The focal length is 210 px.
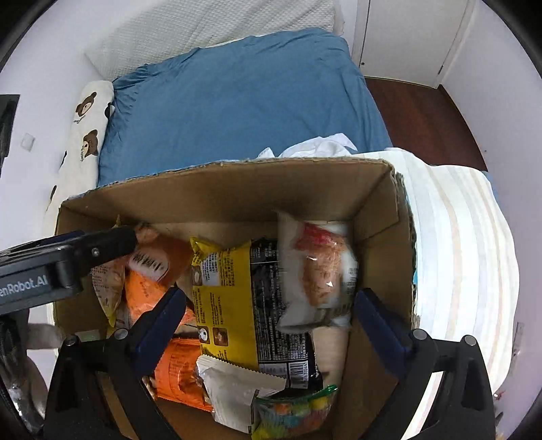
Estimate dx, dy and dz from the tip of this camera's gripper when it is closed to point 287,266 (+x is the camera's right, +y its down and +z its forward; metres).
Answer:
(0.011, -0.012, 0.008)

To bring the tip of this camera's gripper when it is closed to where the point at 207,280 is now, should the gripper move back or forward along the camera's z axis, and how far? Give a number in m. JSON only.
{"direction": "forward", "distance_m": 0.033}

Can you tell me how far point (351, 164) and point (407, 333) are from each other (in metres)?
0.08

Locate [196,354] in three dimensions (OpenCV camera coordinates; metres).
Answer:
(-0.073, 0.126, 0.173)

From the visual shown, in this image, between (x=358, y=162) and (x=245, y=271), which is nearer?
(x=358, y=162)

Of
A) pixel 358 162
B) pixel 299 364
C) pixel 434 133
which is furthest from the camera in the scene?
pixel 434 133

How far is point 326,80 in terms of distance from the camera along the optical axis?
61.6 cm

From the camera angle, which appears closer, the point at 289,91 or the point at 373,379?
the point at 373,379

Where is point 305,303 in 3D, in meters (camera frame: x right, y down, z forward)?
(0.023, 0.049, 0.130)

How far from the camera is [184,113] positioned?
2.304 feet

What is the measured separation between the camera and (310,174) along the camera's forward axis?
0.11 meters

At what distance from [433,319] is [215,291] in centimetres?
20.4

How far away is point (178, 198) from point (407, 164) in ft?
0.73

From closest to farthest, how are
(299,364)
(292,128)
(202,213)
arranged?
(299,364), (202,213), (292,128)

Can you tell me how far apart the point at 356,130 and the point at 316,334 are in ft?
1.97

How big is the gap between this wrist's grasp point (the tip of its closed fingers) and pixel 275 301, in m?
0.03

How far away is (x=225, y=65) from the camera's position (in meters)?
0.73

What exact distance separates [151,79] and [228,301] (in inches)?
49.93

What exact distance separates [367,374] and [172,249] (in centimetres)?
20.3

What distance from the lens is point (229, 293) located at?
15.7 cm

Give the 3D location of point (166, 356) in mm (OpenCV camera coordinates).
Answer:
(-106, 131, 166)

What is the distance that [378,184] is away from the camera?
0.11m

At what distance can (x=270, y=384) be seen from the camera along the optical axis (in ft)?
0.43

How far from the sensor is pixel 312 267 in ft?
0.44

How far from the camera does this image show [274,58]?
27.22 inches

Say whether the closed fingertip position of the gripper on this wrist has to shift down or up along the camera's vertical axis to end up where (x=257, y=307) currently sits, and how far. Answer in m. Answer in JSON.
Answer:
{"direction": "down", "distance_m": 0.023}

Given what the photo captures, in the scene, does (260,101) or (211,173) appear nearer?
(211,173)
